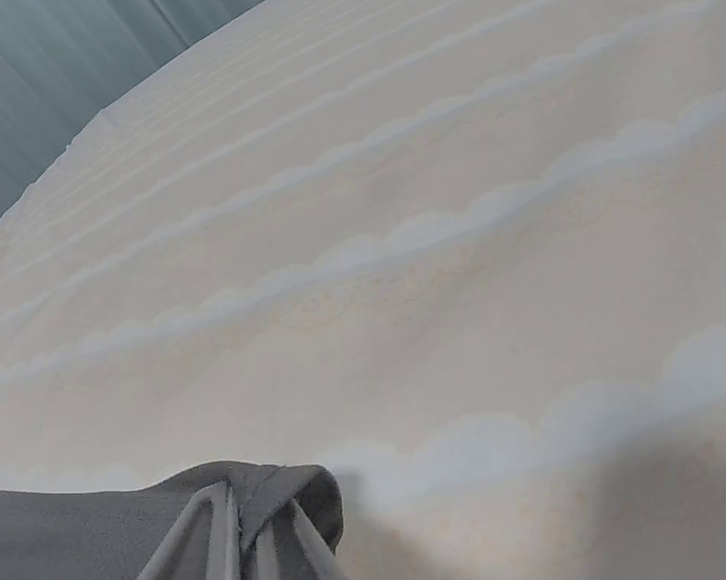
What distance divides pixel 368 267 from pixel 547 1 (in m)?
0.23

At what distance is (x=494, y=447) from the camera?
0.288 feet

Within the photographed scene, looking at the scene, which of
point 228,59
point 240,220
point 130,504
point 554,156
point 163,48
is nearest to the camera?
point 130,504

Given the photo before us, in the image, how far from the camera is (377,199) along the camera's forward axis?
0.525 ft

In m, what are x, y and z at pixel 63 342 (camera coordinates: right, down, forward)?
(-0.171, 0.033, 0.188)

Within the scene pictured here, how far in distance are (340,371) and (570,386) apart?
0.06 m

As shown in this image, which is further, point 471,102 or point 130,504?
point 471,102

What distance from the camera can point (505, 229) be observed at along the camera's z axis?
126mm

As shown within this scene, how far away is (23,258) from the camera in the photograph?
0.34 meters

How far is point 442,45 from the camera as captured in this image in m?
0.23

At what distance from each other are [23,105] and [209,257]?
1.87 metres

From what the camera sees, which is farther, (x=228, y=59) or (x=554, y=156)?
(x=228, y=59)

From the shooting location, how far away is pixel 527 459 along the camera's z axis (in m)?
0.08

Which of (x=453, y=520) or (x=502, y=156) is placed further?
(x=502, y=156)

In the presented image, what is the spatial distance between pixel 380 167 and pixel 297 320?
80 mm

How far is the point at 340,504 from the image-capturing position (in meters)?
0.09

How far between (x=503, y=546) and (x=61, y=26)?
1813 mm

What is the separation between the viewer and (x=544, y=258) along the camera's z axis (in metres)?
0.11

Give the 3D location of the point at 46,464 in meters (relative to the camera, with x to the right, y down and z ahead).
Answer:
(-0.131, 0.079, 0.128)

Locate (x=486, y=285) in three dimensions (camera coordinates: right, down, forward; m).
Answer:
(0.035, -0.001, 0.116)

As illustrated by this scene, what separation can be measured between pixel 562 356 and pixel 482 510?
3.9 centimetres

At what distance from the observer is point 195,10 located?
3.761 ft

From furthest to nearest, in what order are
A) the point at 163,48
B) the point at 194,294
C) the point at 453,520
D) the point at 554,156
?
the point at 163,48
the point at 194,294
the point at 554,156
the point at 453,520
